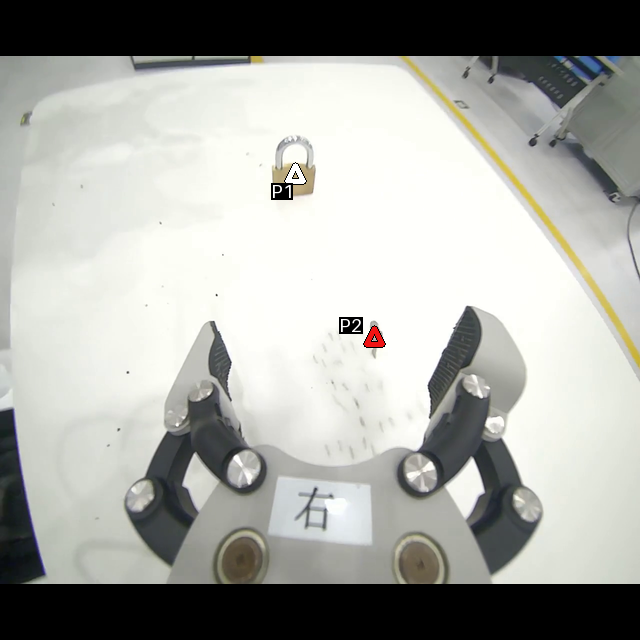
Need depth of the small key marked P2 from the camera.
Looking through the camera, the small key marked P2 is about 21.9 cm away.
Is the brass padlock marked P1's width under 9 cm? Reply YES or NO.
YES
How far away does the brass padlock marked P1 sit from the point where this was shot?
In camera coordinates, the brass padlock marked P1 has a depth of 24.1 cm.
